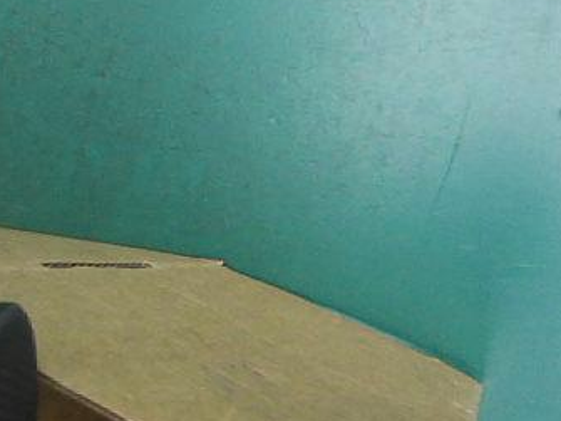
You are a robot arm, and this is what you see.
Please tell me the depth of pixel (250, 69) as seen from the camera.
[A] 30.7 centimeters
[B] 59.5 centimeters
[A]
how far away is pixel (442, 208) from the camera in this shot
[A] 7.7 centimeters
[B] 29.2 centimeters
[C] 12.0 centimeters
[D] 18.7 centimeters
[B]
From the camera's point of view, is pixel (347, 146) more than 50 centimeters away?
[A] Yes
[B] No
[B]
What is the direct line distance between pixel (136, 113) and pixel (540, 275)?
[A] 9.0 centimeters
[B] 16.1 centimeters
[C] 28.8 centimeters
[B]
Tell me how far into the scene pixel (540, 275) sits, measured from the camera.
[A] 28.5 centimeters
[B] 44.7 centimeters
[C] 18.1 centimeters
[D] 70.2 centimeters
[A]
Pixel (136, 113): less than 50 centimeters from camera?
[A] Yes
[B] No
[A]
